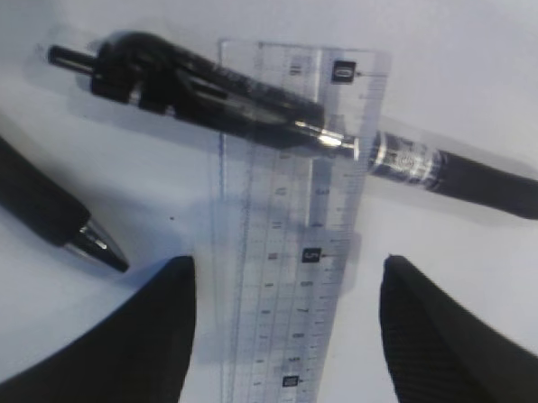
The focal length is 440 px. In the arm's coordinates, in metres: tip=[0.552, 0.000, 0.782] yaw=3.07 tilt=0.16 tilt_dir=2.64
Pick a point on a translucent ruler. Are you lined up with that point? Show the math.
Translucent ruler: pixel (289, 240)
Where the gripper would land: (286, 275)
Gap right in the image: about 0.000 m
Gap up in the image: about 0.011 m
Image right, in the arm's axes = (cos(yaw), sin(yaw)) = (cos(3.07), sin(3.07)) = (-0.997, 0.072)
Image up, in the arm's axes = (-sin(yaw), cos(yaw)) = (-0.072, -0.997)
Move = gap right * image right + gap up * image up = 0.000 * (-0.997, 0.072) + 0.011 * (-0.072, -0.997) = (-0.001, -0.011) m
Goal = tip + move = (0.552, 0.000) + (-0.001, -0.011) = (0.551, -0.011) m
Length of the move = sqrt((-0.001)^2 + (-0.011)^2) = 0.011 m
Lined up (within 0.02 m)? 0.011 < 0.02, so yes
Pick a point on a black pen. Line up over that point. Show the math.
Black pen: pixel (262, 105)
Where the gripper would land: (286, 275)
Gap right in the image: about -0.007 m
Gap up in the image: about 0.052 m
Image right, in the arm's axes = (cos(yaw), sin(yaw)) = (cos(3.07), sin(3.07)) = (-0.997, 0.072)
Image up, in the arm's axes = (-sin(yaw), cos(yaw)) = (-0.072, -0.997)
Move = gap right * image right + gap up * image up = -0.007 * (-0.997, 0.072) + 0.052 * (-0.072, -0.997) = (0.003, -0.052) m
Goal = tip + move = (0.552, 0.000) + (0.003, -0.052) = (0.555, -0.052) m
Length of the move = sqrt(0.003^2 + (-0.052)^2) = 0.052 m
Already lined up (within 0.02 m)? 0.052 >= 0.02, so no
